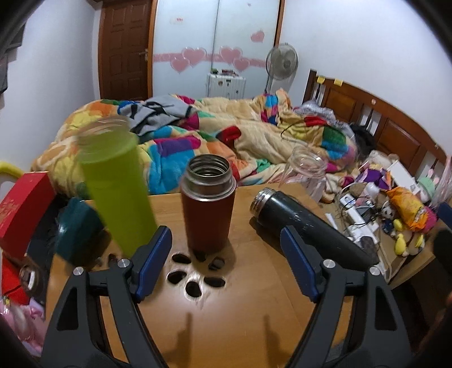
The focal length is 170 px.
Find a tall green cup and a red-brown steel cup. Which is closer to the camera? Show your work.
Tall green cup: pixel (116, 187), depth ≈ 12.6 cm
Red-brown steel cup: pixel (208, 204), depth ≈ 17.0 cm
Depths: 12.6 < 17.0
Closer: tall green cup
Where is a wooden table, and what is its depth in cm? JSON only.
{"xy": [232, 306], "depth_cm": 17.3}
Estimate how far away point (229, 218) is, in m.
0.204
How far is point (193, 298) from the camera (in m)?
0.177
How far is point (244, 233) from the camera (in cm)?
26.7
